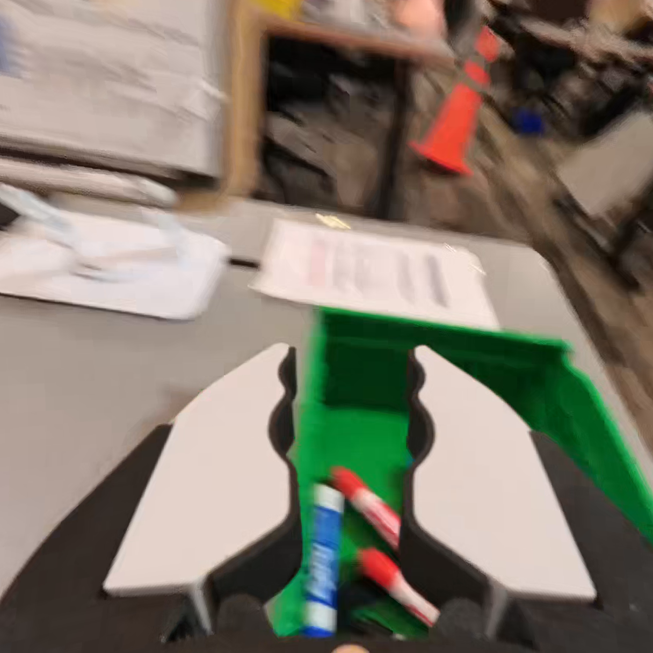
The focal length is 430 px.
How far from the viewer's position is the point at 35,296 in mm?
461

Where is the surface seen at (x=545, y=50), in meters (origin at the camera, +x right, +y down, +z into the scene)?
(1.924, -2.351, 3.942)

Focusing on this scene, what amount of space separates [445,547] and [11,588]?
6.5 cm

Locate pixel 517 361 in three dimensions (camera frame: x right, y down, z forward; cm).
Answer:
(16.2, 3.1, 35.2)

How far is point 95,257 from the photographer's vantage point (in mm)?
505

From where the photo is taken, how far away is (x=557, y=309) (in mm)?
566

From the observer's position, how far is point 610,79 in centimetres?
418.5

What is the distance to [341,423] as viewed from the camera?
0.380 metres

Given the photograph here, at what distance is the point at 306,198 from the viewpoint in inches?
92.54

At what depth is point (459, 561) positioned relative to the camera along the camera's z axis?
0.062 m

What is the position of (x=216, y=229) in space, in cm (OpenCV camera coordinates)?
(-14.4, -12.4, 61.1)

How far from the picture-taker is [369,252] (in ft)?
2.020

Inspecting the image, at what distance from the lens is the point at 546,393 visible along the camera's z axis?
1.157 feet

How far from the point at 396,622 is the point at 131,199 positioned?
14.50 inches
